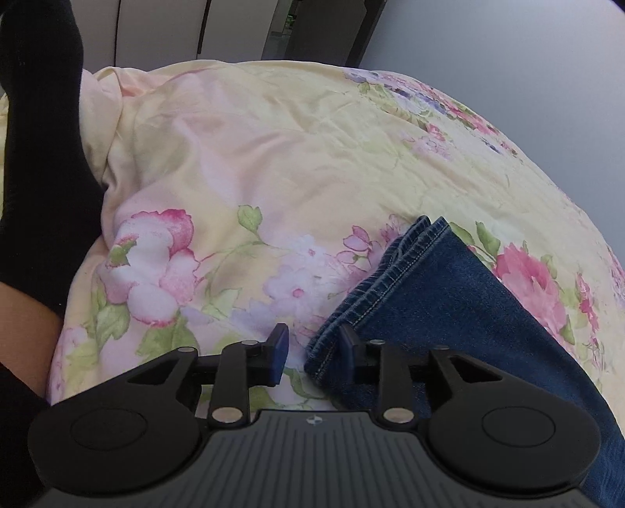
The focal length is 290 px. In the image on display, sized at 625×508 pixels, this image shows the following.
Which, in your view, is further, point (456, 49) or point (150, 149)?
point (456, 49)

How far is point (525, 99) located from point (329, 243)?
1948 mm

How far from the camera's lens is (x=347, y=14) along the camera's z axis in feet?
4.942

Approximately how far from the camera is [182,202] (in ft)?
0.560

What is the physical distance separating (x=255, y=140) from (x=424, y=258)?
0.176 metres

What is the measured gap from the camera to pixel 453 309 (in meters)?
0.190

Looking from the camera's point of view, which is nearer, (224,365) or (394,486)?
(394,486)

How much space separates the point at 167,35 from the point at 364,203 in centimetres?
131.0

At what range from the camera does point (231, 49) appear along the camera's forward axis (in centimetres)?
115.4

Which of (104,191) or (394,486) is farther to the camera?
(104,191)

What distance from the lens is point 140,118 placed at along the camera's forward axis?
0.214 metres

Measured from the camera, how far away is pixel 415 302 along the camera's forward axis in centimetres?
18.3

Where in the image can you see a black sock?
[43, 175]

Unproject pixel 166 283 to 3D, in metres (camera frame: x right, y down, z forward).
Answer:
(-0.077, 0.011, 0.140)

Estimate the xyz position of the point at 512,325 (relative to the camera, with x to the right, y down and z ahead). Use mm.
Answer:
(162, 52, 192)

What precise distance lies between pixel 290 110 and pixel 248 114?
0.219ft

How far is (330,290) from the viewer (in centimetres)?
18.6

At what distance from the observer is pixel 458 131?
51.8 centimetres

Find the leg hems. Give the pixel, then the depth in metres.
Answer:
(394, 269), 0.191 metres
